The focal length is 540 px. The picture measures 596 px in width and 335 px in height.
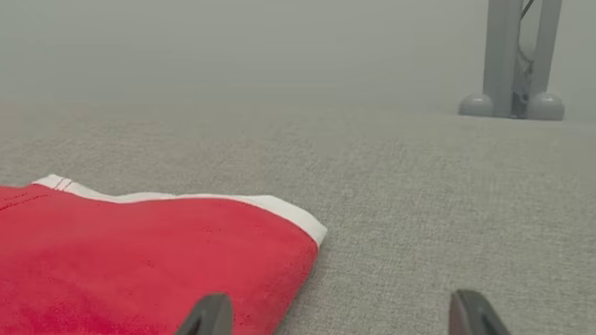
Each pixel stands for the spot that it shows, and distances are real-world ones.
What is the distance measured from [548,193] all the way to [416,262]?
0.09 m

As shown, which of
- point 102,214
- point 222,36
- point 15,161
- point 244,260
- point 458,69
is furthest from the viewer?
point 222,36

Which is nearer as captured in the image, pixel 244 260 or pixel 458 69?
pixel 244 260

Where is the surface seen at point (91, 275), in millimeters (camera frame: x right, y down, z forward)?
(-73, 38, 193)

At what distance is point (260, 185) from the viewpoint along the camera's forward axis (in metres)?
0.31

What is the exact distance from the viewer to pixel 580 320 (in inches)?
7.76

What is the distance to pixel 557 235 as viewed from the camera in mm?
241

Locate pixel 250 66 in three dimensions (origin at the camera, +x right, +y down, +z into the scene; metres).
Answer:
(-0.059, -0.125, 0.721)

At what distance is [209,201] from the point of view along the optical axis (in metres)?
0.23

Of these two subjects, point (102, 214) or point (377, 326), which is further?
point (102, 214)

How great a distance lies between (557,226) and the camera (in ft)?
0.81

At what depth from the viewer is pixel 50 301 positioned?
0.19 m

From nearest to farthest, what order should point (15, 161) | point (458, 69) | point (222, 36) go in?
point (15, 161)
point (458, 69)
point (222, 36)

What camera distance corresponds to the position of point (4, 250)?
207 mm

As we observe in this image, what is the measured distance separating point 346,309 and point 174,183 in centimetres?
14.8

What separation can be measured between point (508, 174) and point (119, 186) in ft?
0.73

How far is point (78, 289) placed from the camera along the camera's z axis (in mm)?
187

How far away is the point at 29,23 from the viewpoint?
0.80 metres

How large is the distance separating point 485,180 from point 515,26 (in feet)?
1.20

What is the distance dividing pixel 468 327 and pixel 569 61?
0.58 m

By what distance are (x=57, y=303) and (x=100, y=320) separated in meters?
0.02

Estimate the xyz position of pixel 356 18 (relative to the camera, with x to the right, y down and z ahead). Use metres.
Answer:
(0.067, -0.165, 0.643)

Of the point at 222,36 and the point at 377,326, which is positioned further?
the point at 222,36
